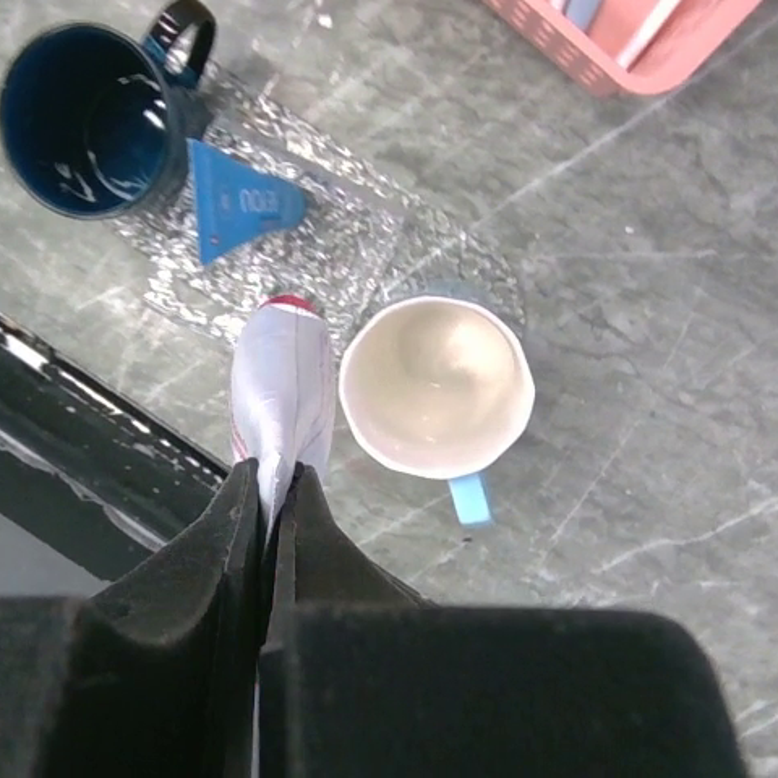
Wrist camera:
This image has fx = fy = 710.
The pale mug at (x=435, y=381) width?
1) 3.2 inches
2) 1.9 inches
1

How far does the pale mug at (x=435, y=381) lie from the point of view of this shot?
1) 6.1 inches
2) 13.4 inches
2

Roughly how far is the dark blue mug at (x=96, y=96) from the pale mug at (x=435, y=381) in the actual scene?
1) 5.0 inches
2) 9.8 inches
2

